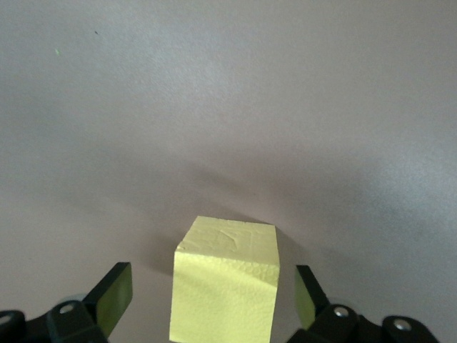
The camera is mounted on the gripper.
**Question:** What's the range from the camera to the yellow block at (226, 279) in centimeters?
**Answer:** ~15.5 centimeters

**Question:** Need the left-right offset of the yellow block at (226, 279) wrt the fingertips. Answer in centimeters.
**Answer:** right: 0.8 centimeters

